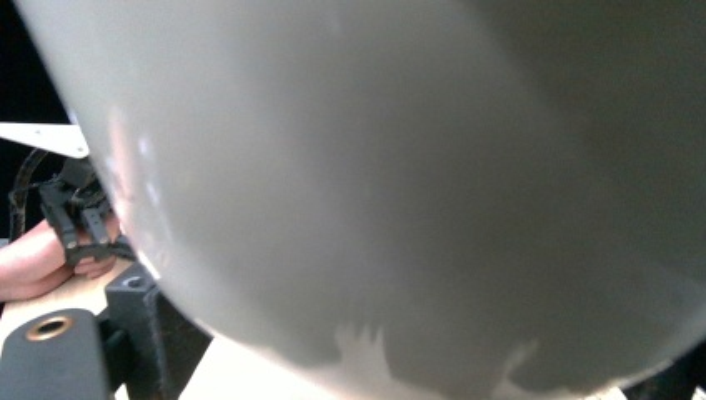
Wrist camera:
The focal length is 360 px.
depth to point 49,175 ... 324 millimeters
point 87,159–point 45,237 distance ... 86 millimeters
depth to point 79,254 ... 303 millimeters
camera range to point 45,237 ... 340 millimeters
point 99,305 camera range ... 366 millimeters
